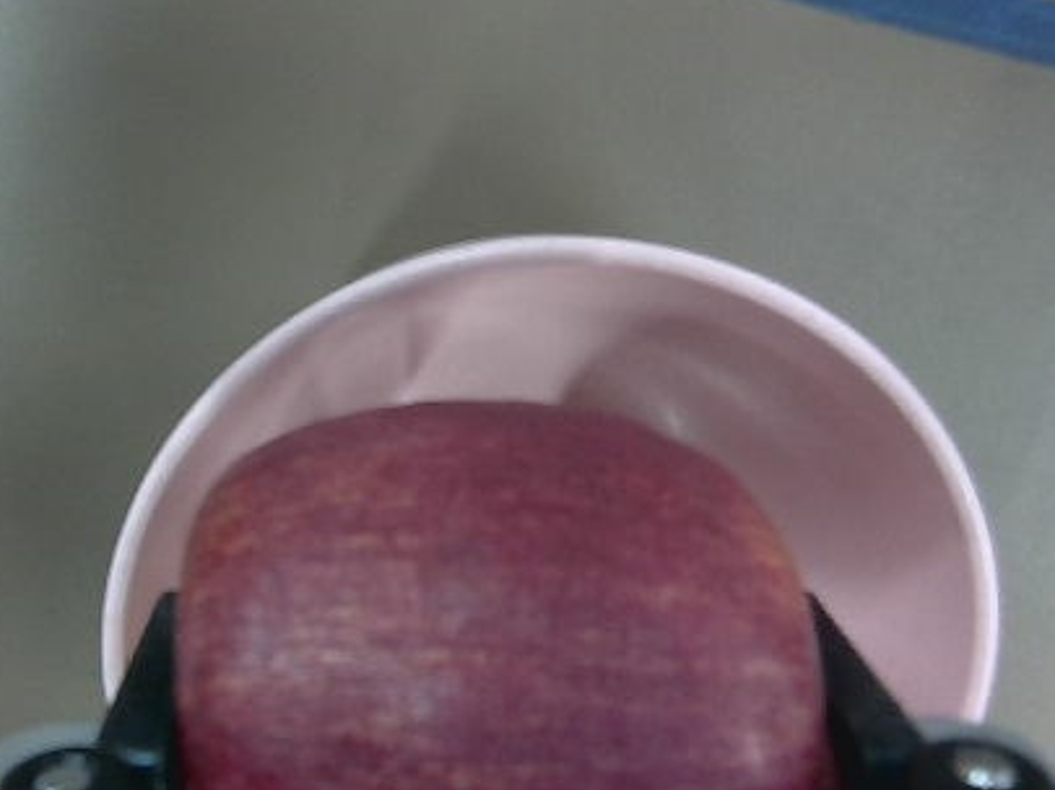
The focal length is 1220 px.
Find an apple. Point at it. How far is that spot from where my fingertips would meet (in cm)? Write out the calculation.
Where the fingertips would meet: at (486, 654), depth ≈ 15.9 cm
Apple: at (500, 669), depth ≈ 11.5 cm
Forward = object depth - fingertip depth = 11.5 - 15.9 = -4.4 cm
Right of the fingertips ≈ -0.2 cm
Down from the fingertips ≈ -0.9 cm
Total distance = √(forward² + right² + down²) = √((-4.4)² + (-0.2)² + (-0.9)²) = 4.5 cm
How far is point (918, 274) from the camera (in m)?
0.202
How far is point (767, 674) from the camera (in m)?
0.118
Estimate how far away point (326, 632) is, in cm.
11.8
